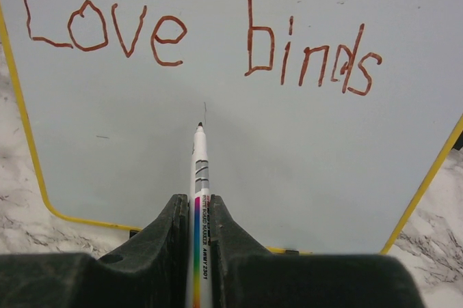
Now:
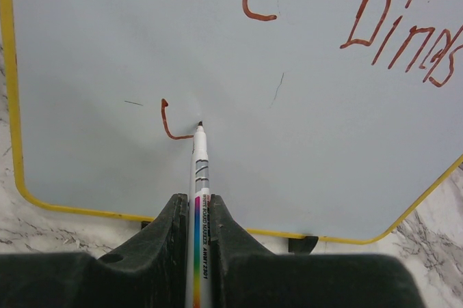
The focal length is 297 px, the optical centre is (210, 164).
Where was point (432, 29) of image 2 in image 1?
[326, 46]
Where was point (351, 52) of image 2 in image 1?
[256, 77]
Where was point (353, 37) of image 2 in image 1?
[253, 65]
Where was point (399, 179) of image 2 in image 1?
[369, 189]
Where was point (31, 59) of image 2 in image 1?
[34, 114]
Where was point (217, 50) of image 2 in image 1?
[147, 92]
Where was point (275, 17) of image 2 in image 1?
[182, 62]
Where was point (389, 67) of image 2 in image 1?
[300, 84]
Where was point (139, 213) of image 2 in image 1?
[131, 223]
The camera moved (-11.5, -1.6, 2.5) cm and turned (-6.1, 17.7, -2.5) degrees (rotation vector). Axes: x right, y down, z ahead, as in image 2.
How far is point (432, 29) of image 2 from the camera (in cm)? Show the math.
Same point in image 1: (326, 46)
Lens distortion: small
Without the rotation = (326, 46) rotated by (6.1, -17.7, 2.5) degrees = (237, 21)
Parallax in x = 237 - 432 = -195 px
Pixels from centre = 237 - 210 = 27 px
Depth = (focal length × move right - pixels from centre × move ahead) / parallax = (297 × (-11.5) - 27 × 2.5) / (-195) = (-3415.5 - 67.5) / (-195) = -3483 / (-195) = 17.9 cm
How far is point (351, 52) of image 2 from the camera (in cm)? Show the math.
Same point in image 1: (256, 77)
Lens distortion: small
Without the rotation = (256, 77) rotated by (6.1, -17.7, 2.5) degrees = (168, 42)
Parallax in x = 168 - 351 = -183 px
Pixels from centre = 168 - 210 = -42 px
Depth = (focal length × move right - pixels from centre × move ahead) / parallax = (297 × (-11.5) - (-42) × 2.5) / (-183) = (-3415.5 - (-105)) / (-183) = -3310.5 / (-183) = 18.1 cm
